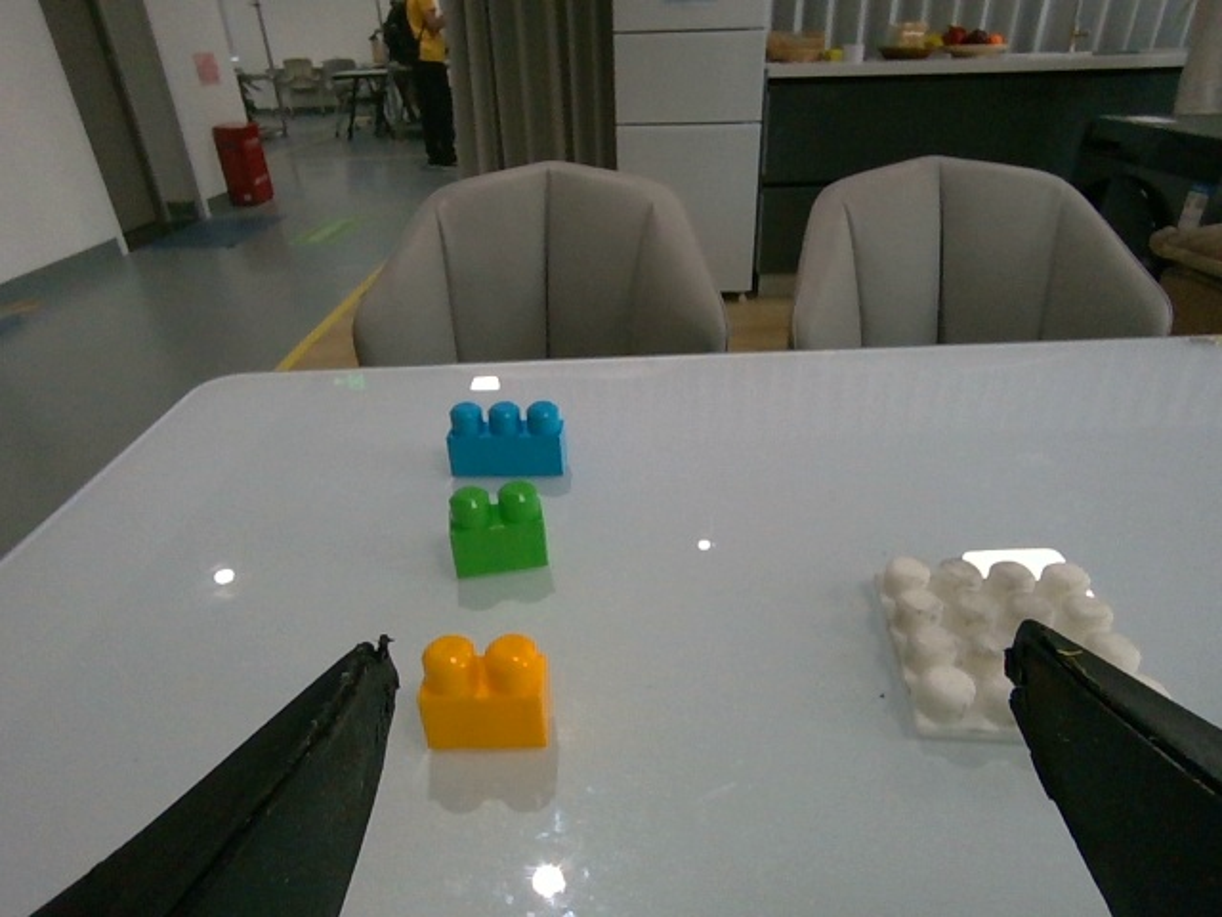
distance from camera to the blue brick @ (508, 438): 61.7 centimeters
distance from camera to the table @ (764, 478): 63.3 centimeters
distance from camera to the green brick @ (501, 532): 51.1 centimeters
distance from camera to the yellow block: 37.6 centimeters
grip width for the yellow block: 6.5 centimeters
